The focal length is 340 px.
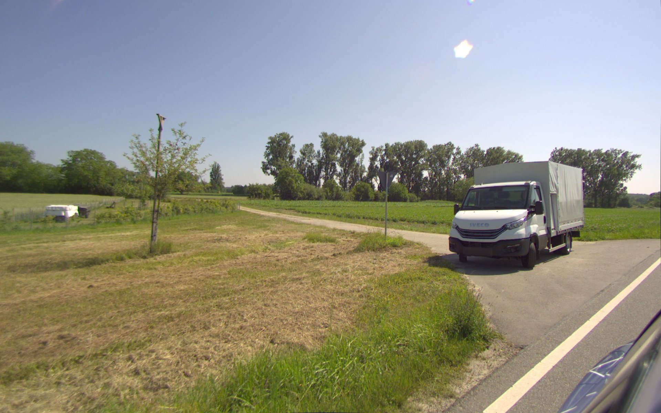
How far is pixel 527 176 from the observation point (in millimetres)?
9992

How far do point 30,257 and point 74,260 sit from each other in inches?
81.7

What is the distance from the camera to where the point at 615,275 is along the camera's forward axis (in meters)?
7.25

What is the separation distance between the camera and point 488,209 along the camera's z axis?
913 cm

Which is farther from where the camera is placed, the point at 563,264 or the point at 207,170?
the point at 207,170

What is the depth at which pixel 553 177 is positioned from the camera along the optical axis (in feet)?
31.2

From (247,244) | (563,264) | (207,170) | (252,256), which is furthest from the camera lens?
(247,244)

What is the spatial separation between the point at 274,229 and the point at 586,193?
15.1 m

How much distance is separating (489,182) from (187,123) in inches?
378

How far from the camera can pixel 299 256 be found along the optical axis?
1062 cm

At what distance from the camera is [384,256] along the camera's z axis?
1036 cm

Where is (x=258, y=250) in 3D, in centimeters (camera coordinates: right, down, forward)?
(-222, 152, 1126)

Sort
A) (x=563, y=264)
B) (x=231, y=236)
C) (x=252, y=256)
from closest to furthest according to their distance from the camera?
(x=563, y=264) → (x=252, y=256) → (x=231, y=236)

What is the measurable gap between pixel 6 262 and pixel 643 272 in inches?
652

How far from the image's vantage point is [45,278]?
307 inches

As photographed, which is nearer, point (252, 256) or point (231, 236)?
point (252, 256)

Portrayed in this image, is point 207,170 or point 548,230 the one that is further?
point 207,170

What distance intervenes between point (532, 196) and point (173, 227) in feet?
64.7

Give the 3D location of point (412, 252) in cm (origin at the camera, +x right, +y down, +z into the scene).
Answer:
(281, 156, 1108)

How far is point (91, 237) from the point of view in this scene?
1620cm

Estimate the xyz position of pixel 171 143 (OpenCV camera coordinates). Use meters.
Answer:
(-4.82, -1.79, 10.66)

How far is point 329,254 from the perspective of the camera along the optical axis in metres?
10.5

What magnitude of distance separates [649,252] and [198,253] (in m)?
14.5
